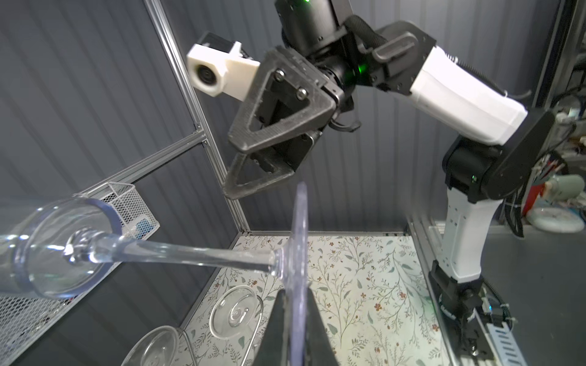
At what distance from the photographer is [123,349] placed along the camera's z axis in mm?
514

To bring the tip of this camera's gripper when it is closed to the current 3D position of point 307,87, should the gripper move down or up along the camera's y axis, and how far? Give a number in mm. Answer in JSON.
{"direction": "up", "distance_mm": 120}

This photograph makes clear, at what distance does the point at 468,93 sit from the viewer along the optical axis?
236 mm

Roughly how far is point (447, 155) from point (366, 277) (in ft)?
1.458

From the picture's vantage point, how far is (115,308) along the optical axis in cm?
50.3

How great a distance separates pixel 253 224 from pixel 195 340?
48.4 centimetres

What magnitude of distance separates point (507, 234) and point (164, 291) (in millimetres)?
1086

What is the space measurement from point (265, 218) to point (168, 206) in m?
0.422

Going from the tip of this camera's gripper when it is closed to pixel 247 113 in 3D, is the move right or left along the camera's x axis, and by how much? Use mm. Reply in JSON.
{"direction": "left", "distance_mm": 31}

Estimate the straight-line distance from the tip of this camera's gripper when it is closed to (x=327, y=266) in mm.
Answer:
656

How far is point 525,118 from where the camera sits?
24.7 centimetres

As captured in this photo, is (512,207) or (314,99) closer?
(314,99)

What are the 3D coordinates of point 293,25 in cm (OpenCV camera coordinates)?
(0.0, -14.5, 20.1)

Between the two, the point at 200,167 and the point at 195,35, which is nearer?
the point at 195,35

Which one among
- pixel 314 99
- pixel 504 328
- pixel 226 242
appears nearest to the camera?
pixel 314 99

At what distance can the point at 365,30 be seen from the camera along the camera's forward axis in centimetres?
20.2

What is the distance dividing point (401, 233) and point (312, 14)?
0.749 metres

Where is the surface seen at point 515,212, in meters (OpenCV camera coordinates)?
(0.682, 0.083, 0.628)

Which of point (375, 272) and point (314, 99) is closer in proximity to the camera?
point (314, 99)

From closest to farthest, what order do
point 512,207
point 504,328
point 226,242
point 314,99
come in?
point 314,99
point 504,328
point 512,207
point 226,242

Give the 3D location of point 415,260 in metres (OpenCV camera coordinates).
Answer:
(0.386, 0.227, 0.646)

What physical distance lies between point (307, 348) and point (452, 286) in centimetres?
51.5

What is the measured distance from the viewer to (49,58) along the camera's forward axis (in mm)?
417

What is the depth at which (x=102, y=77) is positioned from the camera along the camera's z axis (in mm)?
503

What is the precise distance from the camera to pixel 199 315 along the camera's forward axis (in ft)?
2.183

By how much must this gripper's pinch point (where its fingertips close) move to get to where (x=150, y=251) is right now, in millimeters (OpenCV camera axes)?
(-67, -20, 3)

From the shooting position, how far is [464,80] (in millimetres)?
233
